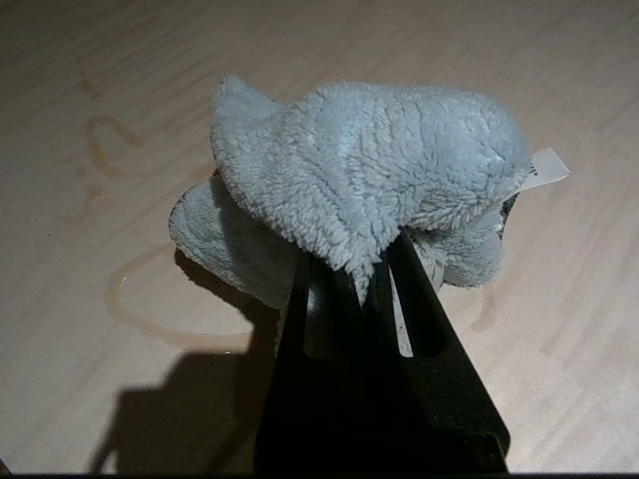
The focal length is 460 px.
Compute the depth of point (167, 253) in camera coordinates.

23.0 cm

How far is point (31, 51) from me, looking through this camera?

27.3 cm

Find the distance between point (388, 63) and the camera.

28.4 cm

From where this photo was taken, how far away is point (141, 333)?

21.6 cm

